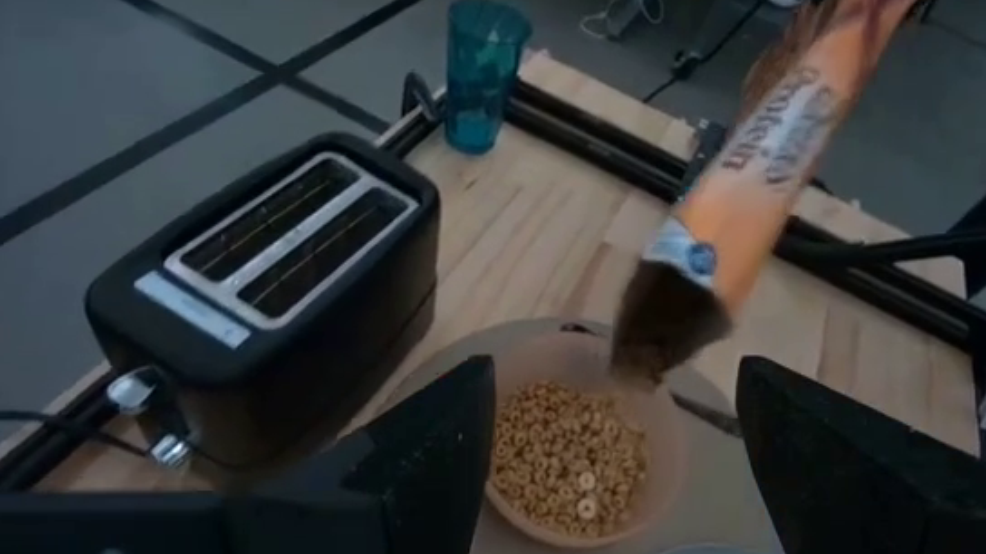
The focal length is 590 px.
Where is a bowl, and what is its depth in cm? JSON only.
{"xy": [562, 355], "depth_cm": 51.2}
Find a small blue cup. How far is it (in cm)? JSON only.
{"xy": [490, 29], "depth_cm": 61.7}
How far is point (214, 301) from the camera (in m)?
0.34
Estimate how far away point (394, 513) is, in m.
0.06
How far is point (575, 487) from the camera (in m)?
0.45
